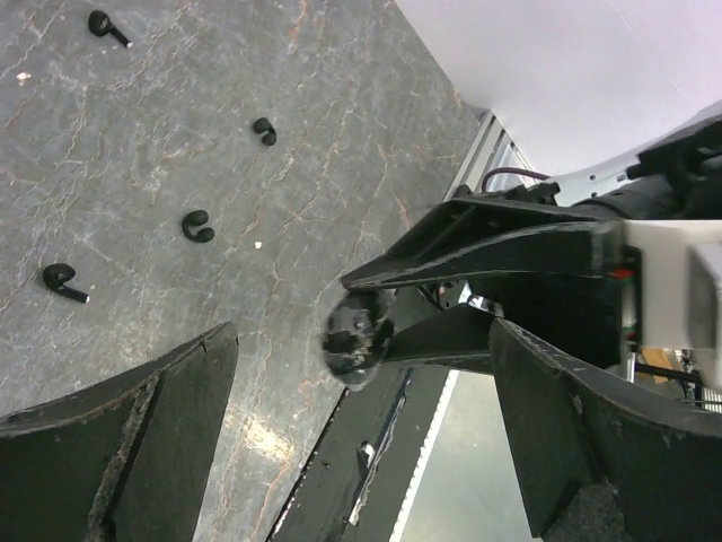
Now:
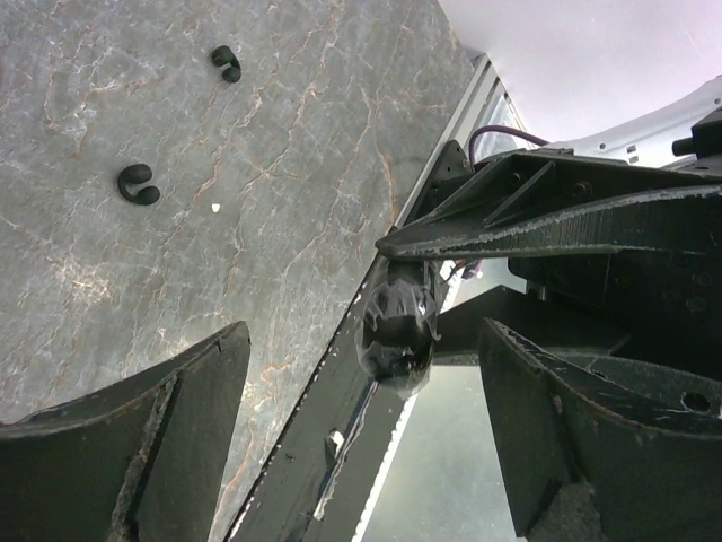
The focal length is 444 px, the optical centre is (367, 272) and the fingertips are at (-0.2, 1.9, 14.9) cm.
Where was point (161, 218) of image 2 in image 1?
[215, 253]
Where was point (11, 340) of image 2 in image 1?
[103, 347]
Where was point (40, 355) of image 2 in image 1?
[123, 360]
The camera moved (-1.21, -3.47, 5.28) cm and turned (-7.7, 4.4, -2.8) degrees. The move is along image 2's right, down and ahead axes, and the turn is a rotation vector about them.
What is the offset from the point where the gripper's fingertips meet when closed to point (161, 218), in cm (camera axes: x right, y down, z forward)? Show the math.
Same point in image 1: (215, 253)
Lens distortion: small
With the camera's turn undone = (215, 253) rotated by (7.7, -4.4, 2.8) degrees = (176, 182)
Parallax in y = 182 − 218 = -36 px
Pixels from centre = 182 − 272 = -90 px
Depth = (focal length × move down − pixels from centre × move ahead) ÷ parallax = (444 × (-3.47) − (-90) × 5.28) ÷ (-36) = (-1540.68 − (-475.2)) ÷ (-36) = -1065.48 ÷ (-36) = 29.6 cm
Right of the camera = (x − centre x) × depth ÷ focal length = (161 − 367) × 29.6 ÷ 444 = -13.7 cm
Down from the camera = (y − centre y) × depth ÷ focal length = (218 − 272) × 29.6 ÷ 444 = -3.6 cm
Offset = (right, down, depth) − fingertips = (-13.7, -3.6, 29.6) − (-0.2, 1.9, 14.9) = (-13.5, -5.5, 14.7) cm
Would closing now pinch that exact spot? no
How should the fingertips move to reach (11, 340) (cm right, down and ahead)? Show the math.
Same point in image 1: (103, 347)
Lens distortion: small
With the camera's turn undone = (103, 347) rotated by (7.7, -4.4, 2.8) degrees = (56, 275)
Parallax in y = 275 − 340 = -65 px
Pixels from centre = 275 − 272 = 3 px
Depth = (focal length × move down − pixels from centre × move ahead) ÷ parallax = (444 × (-3.47) − 3 × 5.28) ÷ (-65) = (-1540.68 − 15.84) ÷ (-65) = -1556.52 ÷ (-65) = 23.9 cm
Right of the camera ≈ -19.4 cm
Down from the camera ≈ 3.7 cm
Offset = (right, down, depth) − fingertips = (-19.4, 3.7, 23.9) − (-0.2, 1.9, 14.9) = (-19.2, 1.8, 9.0) cm
Would closing now pinch that exact spot? no
